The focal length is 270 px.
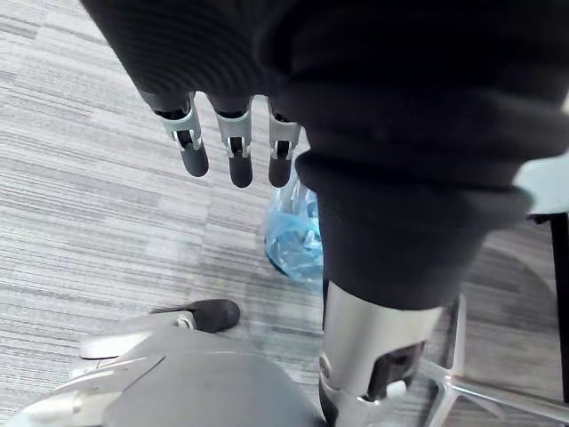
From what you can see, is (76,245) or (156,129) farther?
(156,129)

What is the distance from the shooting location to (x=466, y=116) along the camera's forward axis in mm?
44

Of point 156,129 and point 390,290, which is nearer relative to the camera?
point 390,290

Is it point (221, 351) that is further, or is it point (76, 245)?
point (76, 245)

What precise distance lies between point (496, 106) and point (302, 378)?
67.4 centimetres

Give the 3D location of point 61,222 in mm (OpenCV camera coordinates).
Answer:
(-460, 1, 540)

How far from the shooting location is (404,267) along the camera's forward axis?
66 mm

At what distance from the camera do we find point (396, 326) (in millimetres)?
76

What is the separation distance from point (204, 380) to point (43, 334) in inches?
21.82

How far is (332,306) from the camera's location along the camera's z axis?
0.09 metres

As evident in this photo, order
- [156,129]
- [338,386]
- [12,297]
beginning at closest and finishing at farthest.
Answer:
[338,386]
[12,297]
[156,129]

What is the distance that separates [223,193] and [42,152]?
1.222 feet

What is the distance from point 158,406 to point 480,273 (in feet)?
3.11

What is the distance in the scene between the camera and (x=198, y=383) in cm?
13.5

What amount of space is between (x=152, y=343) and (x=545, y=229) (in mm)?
1250

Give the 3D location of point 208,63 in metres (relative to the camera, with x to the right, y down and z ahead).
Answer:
(-0.020, -0.037, 0.064)

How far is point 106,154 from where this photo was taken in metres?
0.59

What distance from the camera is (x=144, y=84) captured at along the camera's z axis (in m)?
0.08

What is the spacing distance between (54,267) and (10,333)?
12.9 centimetres

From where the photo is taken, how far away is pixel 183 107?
103 mm

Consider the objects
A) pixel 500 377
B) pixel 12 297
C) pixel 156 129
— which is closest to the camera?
pixel 12 297

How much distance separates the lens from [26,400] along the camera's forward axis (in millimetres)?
461

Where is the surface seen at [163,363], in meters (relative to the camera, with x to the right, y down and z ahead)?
(-0.073, 0.080, 0.153)
